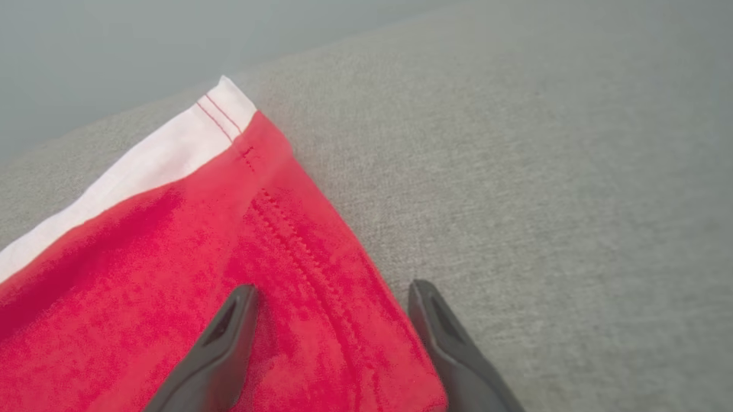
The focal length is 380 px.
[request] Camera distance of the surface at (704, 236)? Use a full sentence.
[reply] The camera sees the surface at (704, 236) at a depth of 0.085 meters.
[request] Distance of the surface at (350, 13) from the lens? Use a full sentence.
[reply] From the viewpoint of this photo, the surface at (350, 13) is 0.483 meters away.
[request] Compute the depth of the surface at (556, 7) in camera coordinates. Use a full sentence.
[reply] From the lens, the surface at (556, 7) is about 0.158 meters away.
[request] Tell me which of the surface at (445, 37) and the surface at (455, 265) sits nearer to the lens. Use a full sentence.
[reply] Of the surface at (445, 37) and the surface at (455, 265), the shallower in depth is the surface at (455, 265).
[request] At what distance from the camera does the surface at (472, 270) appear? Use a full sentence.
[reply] In this image, the depth of the surface at (472, 270) is roughly 0.092 meters.
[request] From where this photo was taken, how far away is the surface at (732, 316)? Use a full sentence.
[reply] From the lens, the surface at (732, 316) is about 0.074 meters away.
